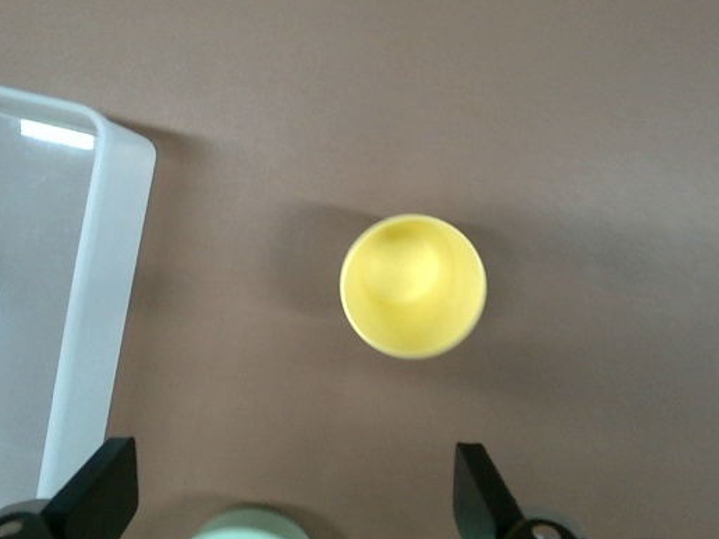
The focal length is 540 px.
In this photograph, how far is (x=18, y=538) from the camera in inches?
3.87

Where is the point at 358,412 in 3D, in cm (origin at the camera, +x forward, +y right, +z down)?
(38.7, -0.1, 10.2)

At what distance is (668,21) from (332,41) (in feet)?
0.710

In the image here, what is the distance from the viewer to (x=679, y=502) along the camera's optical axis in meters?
0.403

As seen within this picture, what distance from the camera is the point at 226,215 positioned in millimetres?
363

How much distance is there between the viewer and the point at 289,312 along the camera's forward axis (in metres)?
0.374

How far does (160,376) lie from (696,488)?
0.394m

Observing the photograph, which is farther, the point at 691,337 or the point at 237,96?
the point at 691,337

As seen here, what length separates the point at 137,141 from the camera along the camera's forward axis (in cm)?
31.1

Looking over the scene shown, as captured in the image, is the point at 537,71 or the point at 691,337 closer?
the point at 537,71

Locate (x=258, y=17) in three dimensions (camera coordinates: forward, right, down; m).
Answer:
(0.345, -0.066, -0.164)

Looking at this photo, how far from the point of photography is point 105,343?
13.21 inches

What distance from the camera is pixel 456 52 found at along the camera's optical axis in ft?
1.159

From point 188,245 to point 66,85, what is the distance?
0.133 metres

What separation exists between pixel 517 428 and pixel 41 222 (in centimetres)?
36.5

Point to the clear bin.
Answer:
[116,276]

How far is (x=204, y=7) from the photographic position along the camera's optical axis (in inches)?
13.51

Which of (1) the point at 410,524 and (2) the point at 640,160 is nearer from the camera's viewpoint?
(2) the point at 640,160

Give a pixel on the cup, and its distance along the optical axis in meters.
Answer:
(413,287), 0.369 meters
